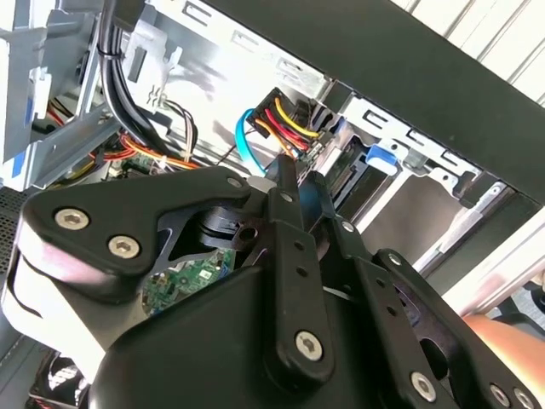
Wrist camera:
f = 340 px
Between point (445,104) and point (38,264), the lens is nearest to point (38,264).
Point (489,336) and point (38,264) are 52.2 cm apart.
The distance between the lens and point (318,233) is 12.7 cm.
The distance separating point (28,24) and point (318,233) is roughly 15.3 cm.
